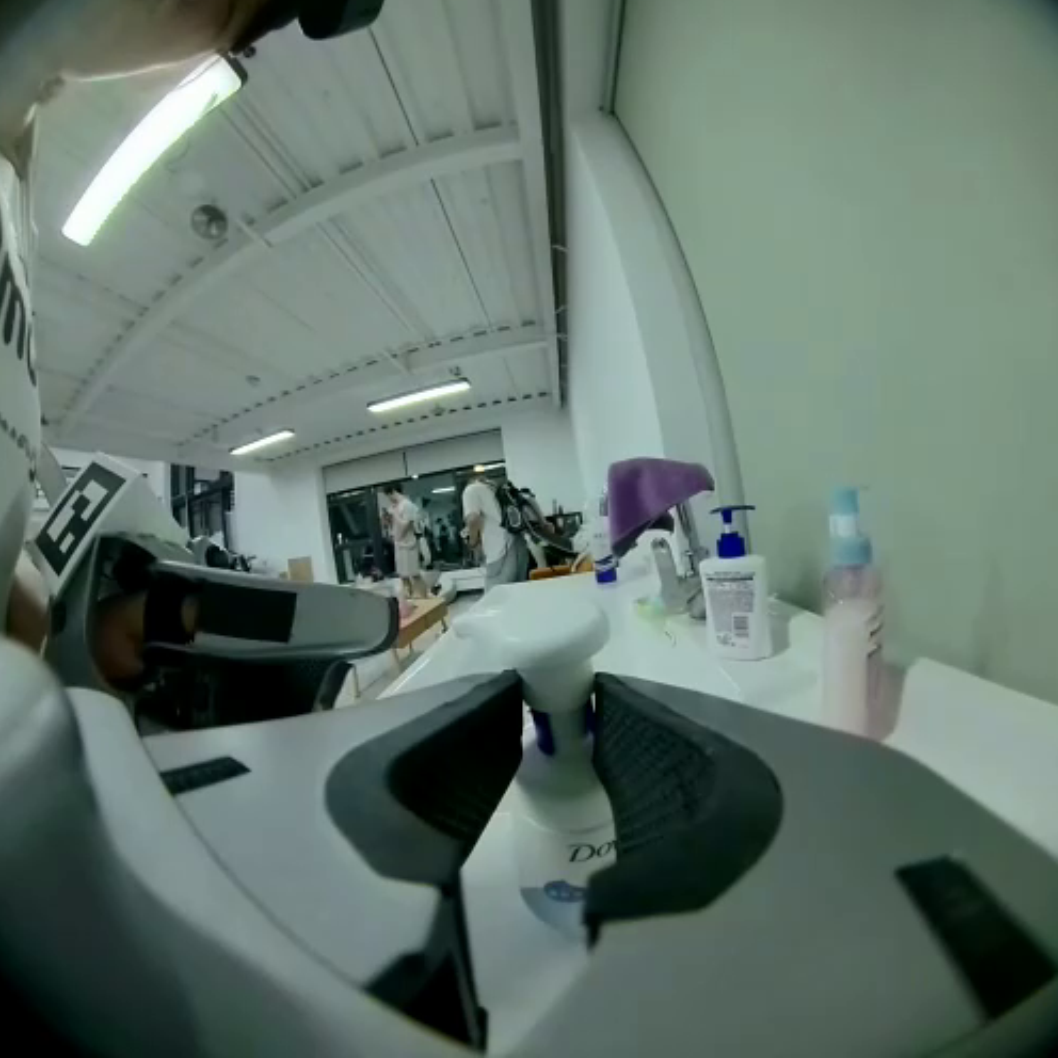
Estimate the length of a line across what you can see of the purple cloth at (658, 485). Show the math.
Actual span ~ 15.0 cm
Opposite edges: (608, 515), (697, 464)
Apparent span = sqrt((697 - 608)**2 + (515 - 464)**2) = 103 px
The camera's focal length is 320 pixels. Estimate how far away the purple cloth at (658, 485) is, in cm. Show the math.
Depth = focal length * actual span / apparent span = 320 * 15.0 / 103 = 46.6 cm
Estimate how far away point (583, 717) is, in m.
0.100
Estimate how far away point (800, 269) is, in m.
0.384
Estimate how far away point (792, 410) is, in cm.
51.4
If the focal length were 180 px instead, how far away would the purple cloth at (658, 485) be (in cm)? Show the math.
Depth = focal length * actual span / apparent span = 180 * 15.0 / 103 = 26.2 cm
